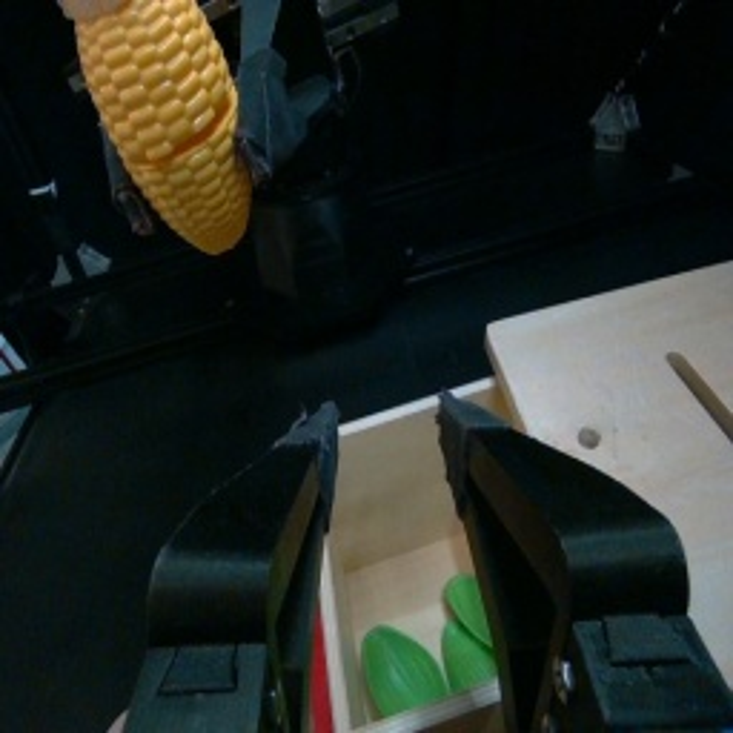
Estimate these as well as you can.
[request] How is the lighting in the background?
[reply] The background is very dark.
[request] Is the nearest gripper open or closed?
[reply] The nearest gripper is open, with a gap between its fingers.
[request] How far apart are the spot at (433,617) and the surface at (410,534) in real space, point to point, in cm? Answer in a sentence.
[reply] The direct distance between the spot at (433,617) and the surface at (410,534) works out to 3.8 centimetres.
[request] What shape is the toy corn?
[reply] It is long and rounded, tapering to a blunt tip.
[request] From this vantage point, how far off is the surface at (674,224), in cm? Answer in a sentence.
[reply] In this image, the depth of the surface at (674,224) is roughly 49.4 centimetres.
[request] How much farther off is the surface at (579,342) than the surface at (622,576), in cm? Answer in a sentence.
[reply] How much farther the surface at (579,342) is than the surface at (622,576) from the camera: 16.1 centimetres.
